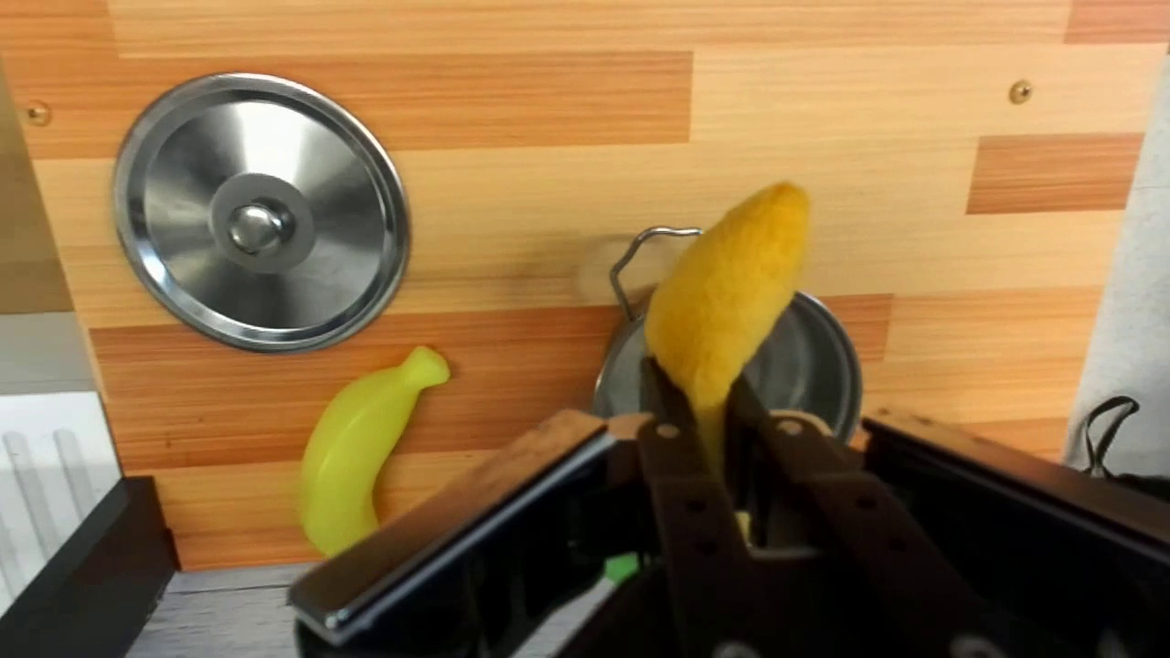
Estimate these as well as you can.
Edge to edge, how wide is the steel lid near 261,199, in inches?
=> 3.9 in
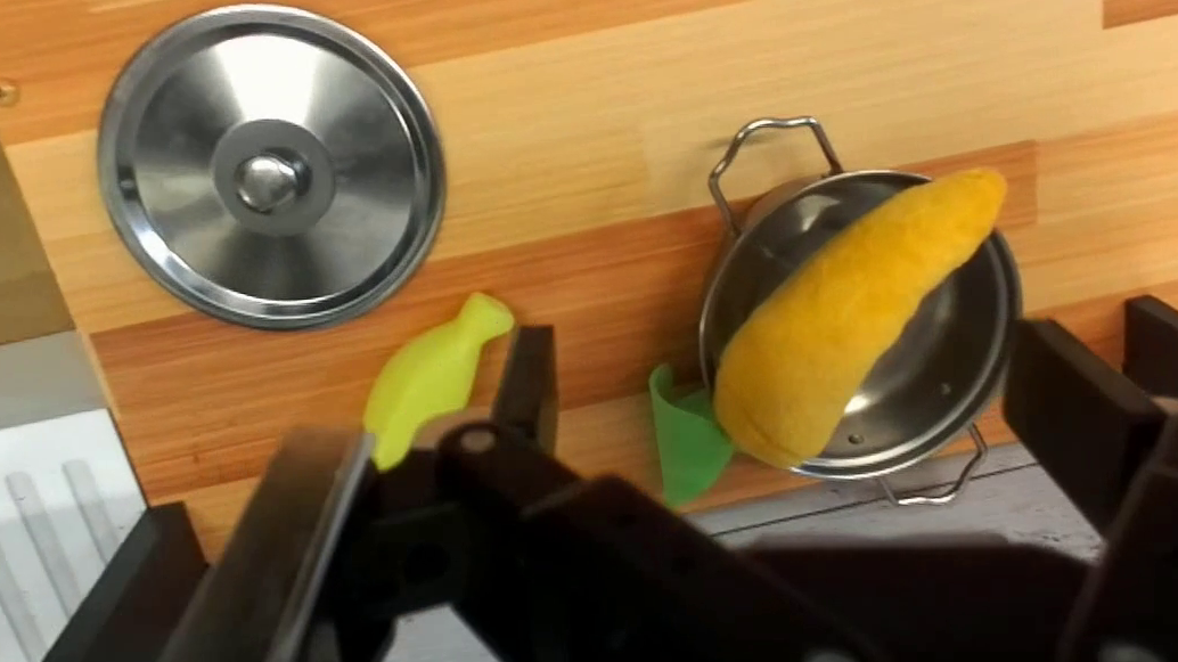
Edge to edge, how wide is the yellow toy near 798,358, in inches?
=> 1.4 in
